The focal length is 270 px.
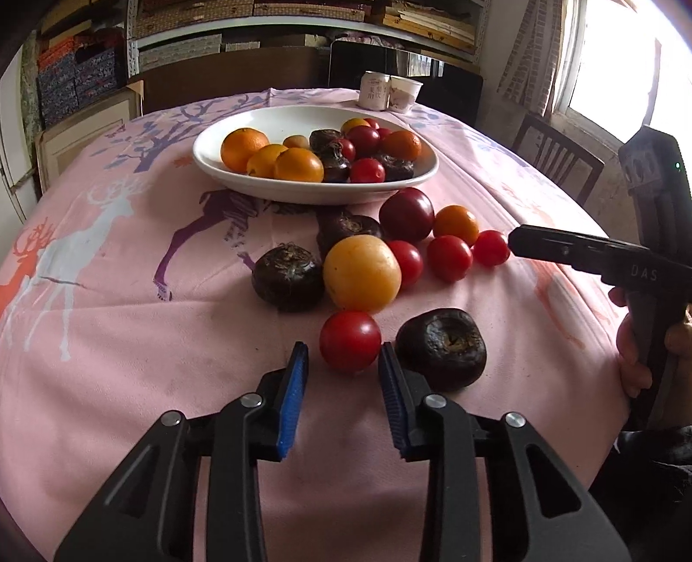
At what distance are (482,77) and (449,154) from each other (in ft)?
4.683

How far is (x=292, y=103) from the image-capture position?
47.0 cm

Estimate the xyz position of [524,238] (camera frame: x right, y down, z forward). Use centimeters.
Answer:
(11.0, -2.7, 13.8)

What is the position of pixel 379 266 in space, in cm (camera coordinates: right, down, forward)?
(1.5, -0.7, 12.4)

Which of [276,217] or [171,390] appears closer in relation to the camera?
[171,390]

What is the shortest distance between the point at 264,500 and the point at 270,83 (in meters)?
1.346

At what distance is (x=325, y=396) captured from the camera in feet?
0.374

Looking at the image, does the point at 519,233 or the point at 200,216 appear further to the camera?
the point at 200,216

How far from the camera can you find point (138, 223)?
0.177 meters

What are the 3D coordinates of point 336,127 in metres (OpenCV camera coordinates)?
(-0.013, -0.215, 0.333)

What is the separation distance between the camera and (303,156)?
0.176 metres

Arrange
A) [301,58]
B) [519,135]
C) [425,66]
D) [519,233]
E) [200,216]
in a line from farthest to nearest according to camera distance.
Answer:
1. [425,66]
2. [301,58]
3. [519,135]
4. [200,216]
5. [519,233]

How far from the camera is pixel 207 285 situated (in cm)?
14.8

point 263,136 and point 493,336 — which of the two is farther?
point 263,136

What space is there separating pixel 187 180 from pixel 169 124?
30.0 centimetres

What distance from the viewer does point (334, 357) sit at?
0.363 ft

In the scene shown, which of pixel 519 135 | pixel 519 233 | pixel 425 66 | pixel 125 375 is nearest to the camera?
pixel 125 375

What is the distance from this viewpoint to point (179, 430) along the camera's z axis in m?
0.057

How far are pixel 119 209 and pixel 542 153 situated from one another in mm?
1138

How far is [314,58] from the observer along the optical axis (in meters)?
0.918

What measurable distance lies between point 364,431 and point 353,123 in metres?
0.297

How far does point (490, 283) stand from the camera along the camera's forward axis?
0.177 metres

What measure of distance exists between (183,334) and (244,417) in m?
0.083
